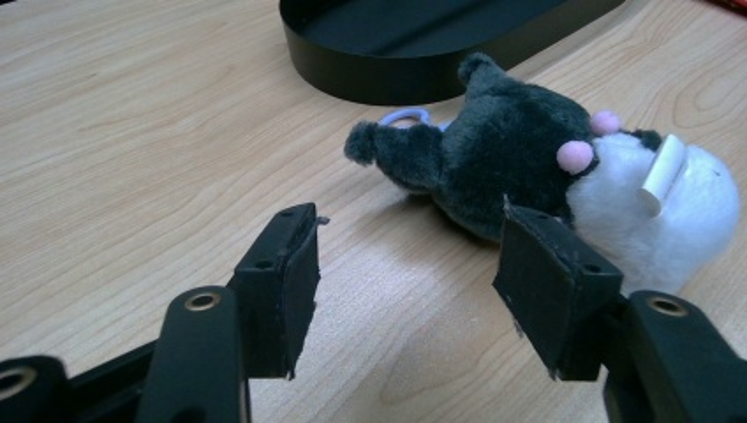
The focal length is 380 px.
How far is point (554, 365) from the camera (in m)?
0.075
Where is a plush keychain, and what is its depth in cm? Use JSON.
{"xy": [638, 189], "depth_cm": 10.2}
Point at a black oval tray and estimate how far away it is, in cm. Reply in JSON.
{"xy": [369, 66], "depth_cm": 20.7}
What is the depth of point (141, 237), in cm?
17.5
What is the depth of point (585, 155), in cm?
12.2
